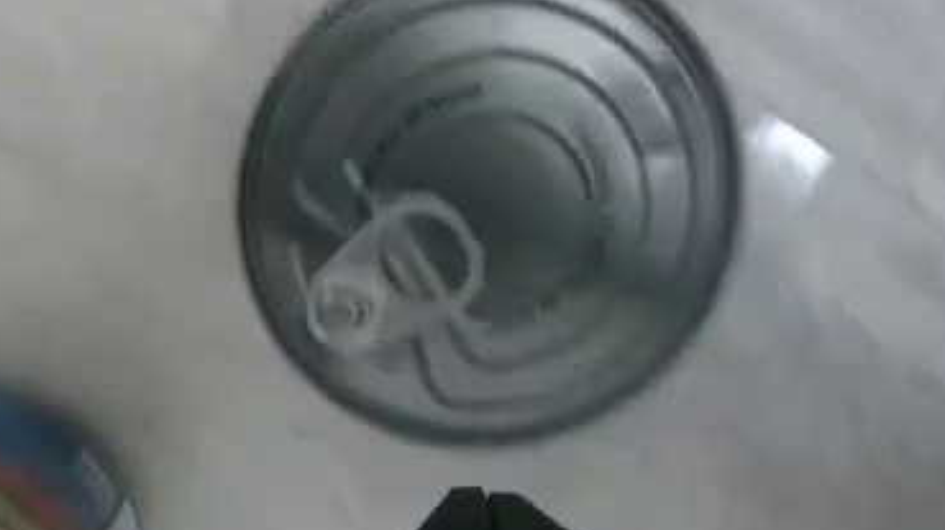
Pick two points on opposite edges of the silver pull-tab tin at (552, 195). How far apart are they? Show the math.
True size ~ 10.2 cm
Edges: (239, 195), (738, 195)
Size in the image = 738 - 239 = 499 px
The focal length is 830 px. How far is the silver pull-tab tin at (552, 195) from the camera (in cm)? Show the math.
Distance from the camera = focal length * true size / size in the image = 830 * 10.2 / 499 = 17.0 cm
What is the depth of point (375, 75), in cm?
16.0
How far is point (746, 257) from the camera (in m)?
0.175
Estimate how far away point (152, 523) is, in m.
0.198
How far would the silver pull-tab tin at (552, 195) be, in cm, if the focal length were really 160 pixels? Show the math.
Distance from the camera = focal length * true size / size in the image = 160 * 10.2 / 499 = 3.3 cm
